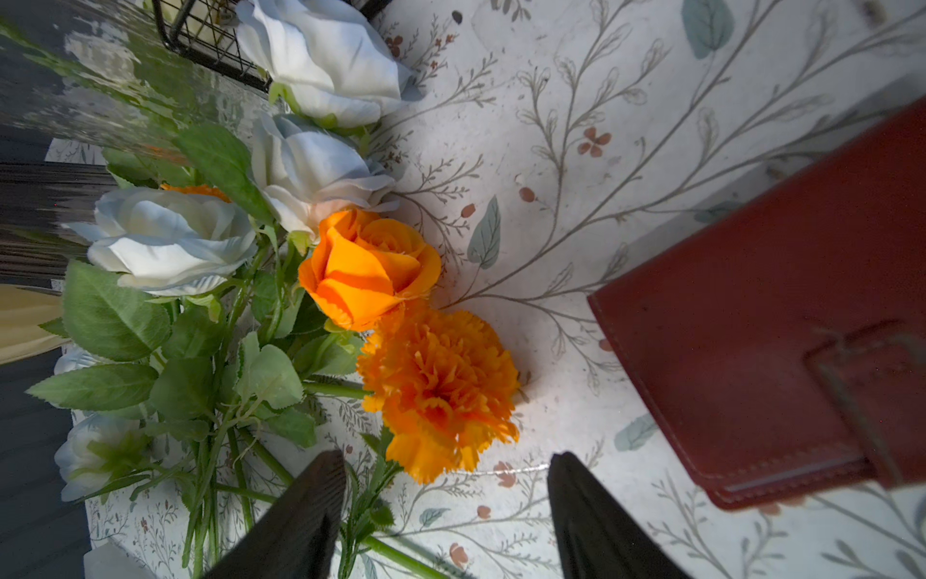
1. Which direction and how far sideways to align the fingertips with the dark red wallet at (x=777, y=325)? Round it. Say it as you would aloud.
Right by nine centimetres
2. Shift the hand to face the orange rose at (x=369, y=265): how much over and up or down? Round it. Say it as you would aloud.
Left by four centimetres and up by three centimetres
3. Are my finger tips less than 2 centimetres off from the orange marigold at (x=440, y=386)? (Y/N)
N
